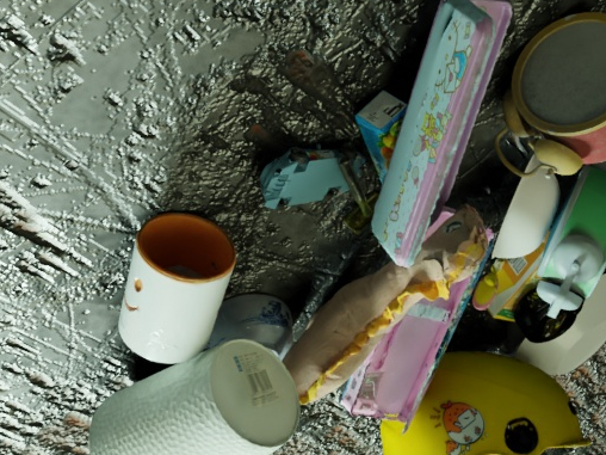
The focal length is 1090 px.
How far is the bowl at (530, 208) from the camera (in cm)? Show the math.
Edge pixels: (546, 167), (509, 259)
True size: about 9.6 cm
Size in the image = sqrt((546 - 509)^2 + (259 - 167)^2) = 99 px
Depth = focal length * true size / size in the image = 1090 * 9.6 / 99 = 105.7 cm
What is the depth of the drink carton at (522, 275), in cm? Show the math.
Edge pixels: (545, 238), (511, 319)
True size: about 9.6 cm
Size in the image = sqrt((545 - 511)^2 + (319 - 238)^2) = 88 px
Depth = focal length * true size / size in the image = 1090 * 9.6 / 88 = 118.9 cm
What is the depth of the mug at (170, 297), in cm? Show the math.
Edge pixels: (198, 215), (150, 362)
True size: about 13.2 cm
Size in the image = sqrt((198 - 150)^2 + (362 - 215)^2) = 155 px
Depth = focal length * true size / size in the image = 1090 * 13.2 / 155 = 92.8 cm
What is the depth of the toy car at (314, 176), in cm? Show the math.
Edge pixels: (258, 177), (362, 182)
True size: about 9.0 cm
Size in the image = sqrt((362 - 258)^2 + (182 - 177)^2) = 104 px
Depth = focal length * true size / size in the image = 1090 * 9.0 / 104 = 94.3 cm
